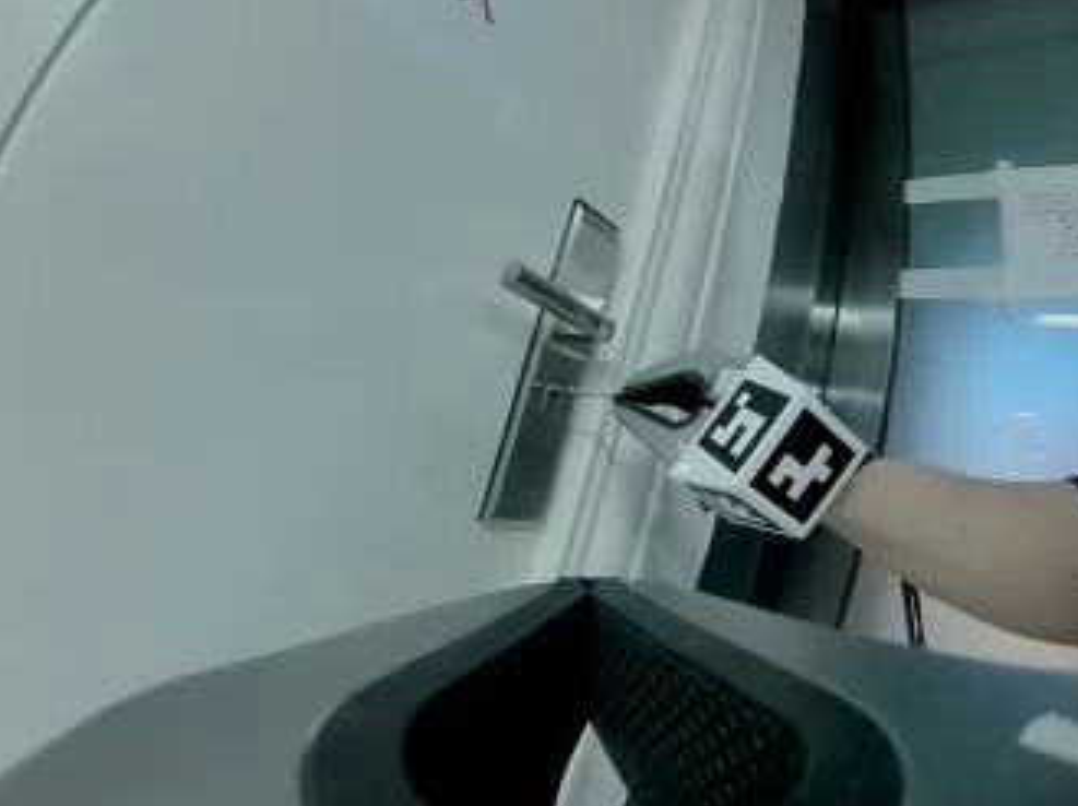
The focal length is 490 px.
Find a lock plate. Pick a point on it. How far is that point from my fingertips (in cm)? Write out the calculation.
Where the fingertips would meet: pixel (615, 572), depth ≈ 11.0 cm
Lock plate: pixel (542, 407), depth ≈ 46.6 cm
Forward = object depth - fingertip depth = 46.6 - 11.0 = 35.6 cm
Right of the fingertips ≈ -4.6 cm
Down from the fingertips ≈ 0.6 cm
Straight-line distance = sqrt(forward^2 + right^2 + down^2) = sqrt(35.6^2 + (-4.6)^2 + 0.6^2) = 35.9 cm
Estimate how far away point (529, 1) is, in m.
0.44
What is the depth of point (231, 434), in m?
0.29
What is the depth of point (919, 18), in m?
0.83
